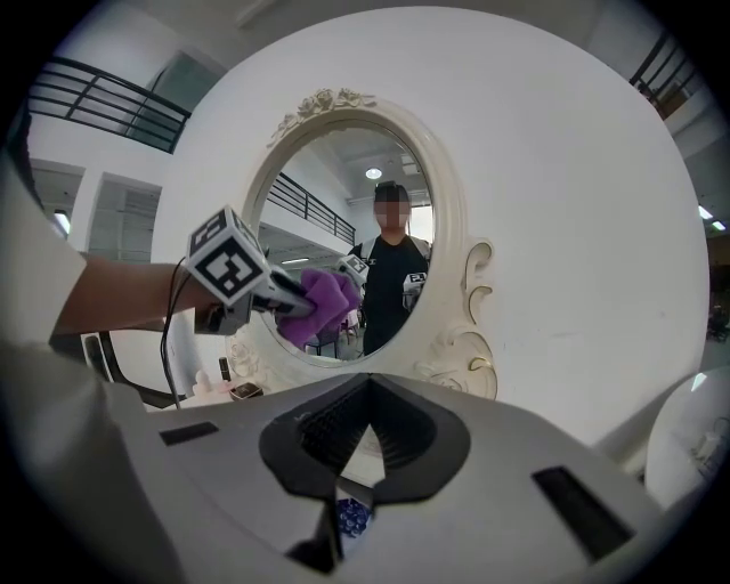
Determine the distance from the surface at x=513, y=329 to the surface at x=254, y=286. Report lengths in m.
0.360
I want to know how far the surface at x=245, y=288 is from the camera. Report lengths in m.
0.163
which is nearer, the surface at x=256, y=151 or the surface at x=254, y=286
surface at x=254, y=286
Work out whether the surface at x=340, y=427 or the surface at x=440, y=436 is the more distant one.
surface at x=340, y=427
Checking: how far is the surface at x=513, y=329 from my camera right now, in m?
0.214
